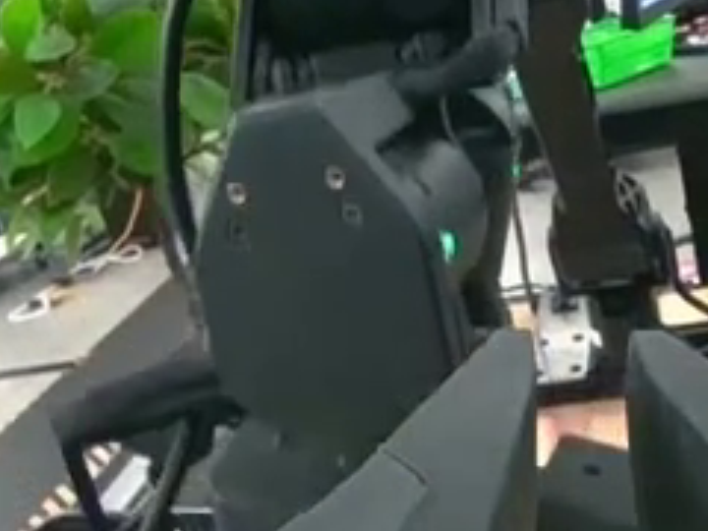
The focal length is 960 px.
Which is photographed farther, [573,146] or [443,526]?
[573,146]

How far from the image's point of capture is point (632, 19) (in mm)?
913

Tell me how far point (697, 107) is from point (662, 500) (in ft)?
3.415

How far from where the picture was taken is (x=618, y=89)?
1107mm

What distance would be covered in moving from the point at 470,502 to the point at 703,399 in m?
0.028

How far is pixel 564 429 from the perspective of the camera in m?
0.719

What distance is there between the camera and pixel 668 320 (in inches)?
32.08

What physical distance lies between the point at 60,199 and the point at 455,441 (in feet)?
1.424

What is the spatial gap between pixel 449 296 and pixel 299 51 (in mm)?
106

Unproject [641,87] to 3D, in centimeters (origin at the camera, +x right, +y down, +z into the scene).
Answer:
(34.4, -21.3, 109.4)

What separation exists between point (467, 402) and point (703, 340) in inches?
28.64

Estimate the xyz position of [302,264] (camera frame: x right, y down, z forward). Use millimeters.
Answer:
(-11, -1, 223)

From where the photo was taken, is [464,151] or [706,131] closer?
[464,151]

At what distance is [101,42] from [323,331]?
0.916 ft

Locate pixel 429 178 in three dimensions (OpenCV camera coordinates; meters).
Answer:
(0.020, -0.022, 0.240)

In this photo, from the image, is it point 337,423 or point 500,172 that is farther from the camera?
point 500,172

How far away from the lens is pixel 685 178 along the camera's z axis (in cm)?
107.8

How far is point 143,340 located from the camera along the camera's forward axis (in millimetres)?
3738

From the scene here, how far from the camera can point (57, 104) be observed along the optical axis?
44.5 centimetres

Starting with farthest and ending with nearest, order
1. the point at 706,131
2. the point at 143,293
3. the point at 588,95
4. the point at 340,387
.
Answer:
the point at 143,293
the point at 706,131
the point at 588,95
the point at 340,387

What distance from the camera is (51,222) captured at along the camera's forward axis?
49.7 centimetres

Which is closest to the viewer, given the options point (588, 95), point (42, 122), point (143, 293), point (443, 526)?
point (443, 526)

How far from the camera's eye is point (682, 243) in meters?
1.121
